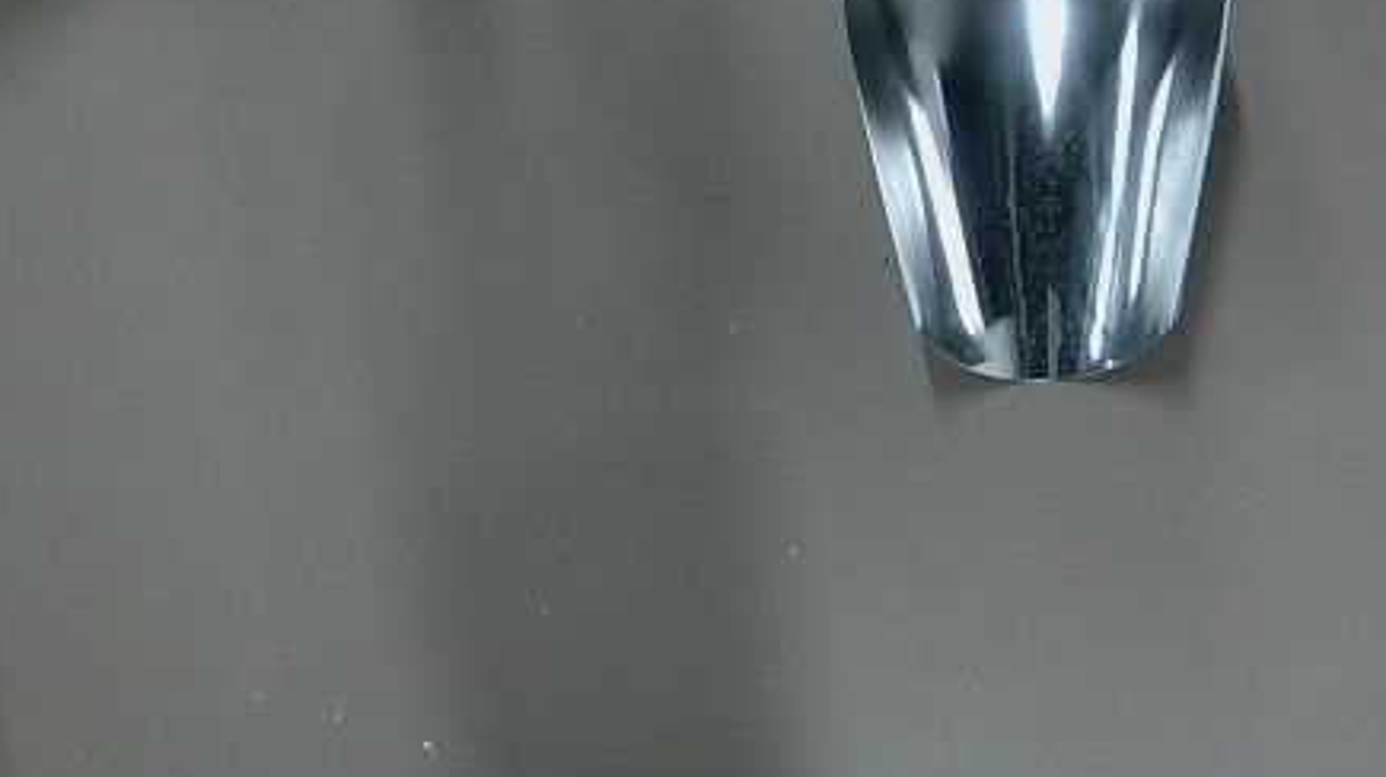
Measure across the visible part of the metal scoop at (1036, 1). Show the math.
Real span ≈ 9.5 cm
Endpoints: (845, 1), (1228, 1)
Span in the image = 1228 - 845 = 383 px
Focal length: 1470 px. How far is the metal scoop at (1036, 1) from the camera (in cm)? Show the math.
Distance = focal length * real span / span in the image = 1470 * 9.5 / 383 = 36.5 cm
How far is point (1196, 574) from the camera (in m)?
0.393
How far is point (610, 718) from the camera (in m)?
0.402
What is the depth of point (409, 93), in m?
0.418
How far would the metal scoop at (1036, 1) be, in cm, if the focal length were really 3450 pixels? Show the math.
Distance = focal length * real span / span in the image = 3450 * 9.5 / 383 = 85.6 cm
